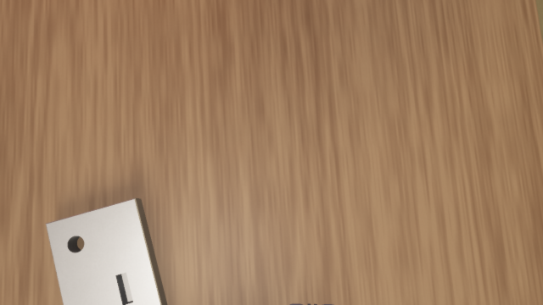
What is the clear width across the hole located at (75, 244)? 0.8 centimeters
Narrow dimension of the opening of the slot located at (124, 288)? 0.5 centimeters
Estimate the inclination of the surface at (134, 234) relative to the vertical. 90°
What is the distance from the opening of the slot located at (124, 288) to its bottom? 0.9 centimeters
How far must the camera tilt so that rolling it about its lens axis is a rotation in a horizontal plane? 9°
